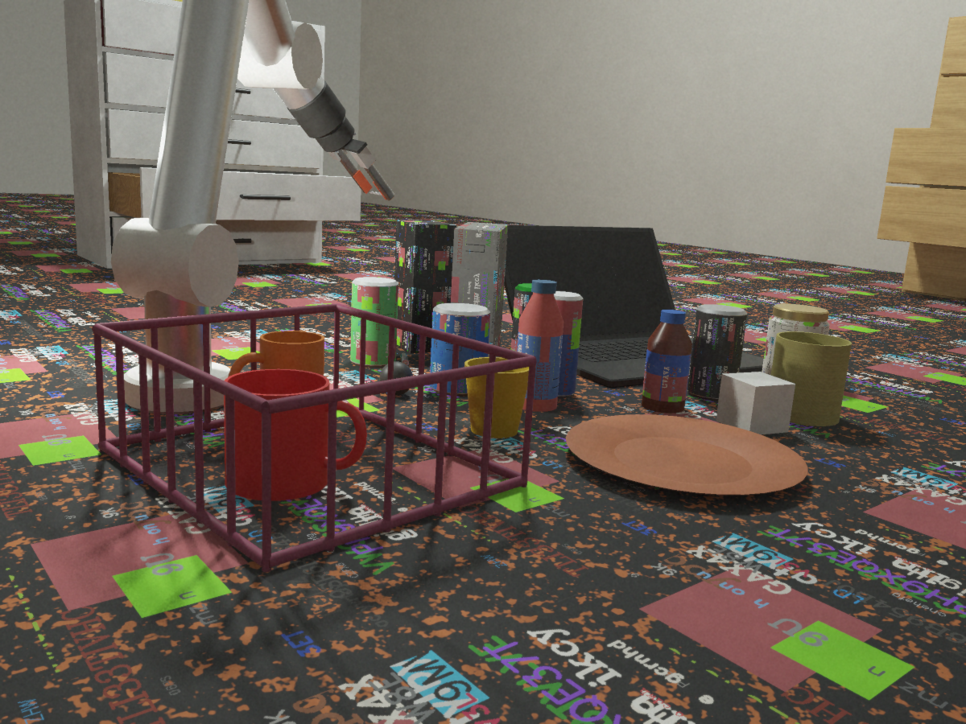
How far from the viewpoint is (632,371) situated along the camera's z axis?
120.0 cm

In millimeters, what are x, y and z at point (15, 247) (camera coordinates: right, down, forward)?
(-1288, -316, 2276)

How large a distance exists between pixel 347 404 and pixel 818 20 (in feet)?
10.399

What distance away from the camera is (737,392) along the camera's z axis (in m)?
0.980

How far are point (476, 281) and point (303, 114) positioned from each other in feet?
1.250

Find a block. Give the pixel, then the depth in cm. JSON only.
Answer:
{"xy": [755, 402], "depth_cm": 95.7}

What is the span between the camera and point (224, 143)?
93.8cm

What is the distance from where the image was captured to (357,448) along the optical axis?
2.375 feet

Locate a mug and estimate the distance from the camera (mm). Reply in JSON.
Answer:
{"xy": [813, 374], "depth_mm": 1007}

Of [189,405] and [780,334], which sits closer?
[189,405]

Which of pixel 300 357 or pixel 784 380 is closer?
pixel 300 357

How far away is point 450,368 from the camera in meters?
1.048

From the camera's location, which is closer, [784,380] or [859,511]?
[859,511]

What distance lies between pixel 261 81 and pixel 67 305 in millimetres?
602

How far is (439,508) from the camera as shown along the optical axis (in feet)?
2.264

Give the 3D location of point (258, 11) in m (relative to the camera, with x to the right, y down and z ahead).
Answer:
(-0.289, -0.450, 1.060)

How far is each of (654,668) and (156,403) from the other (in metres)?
0.556

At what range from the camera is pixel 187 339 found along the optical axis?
3.036ft

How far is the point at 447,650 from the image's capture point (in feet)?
1.646
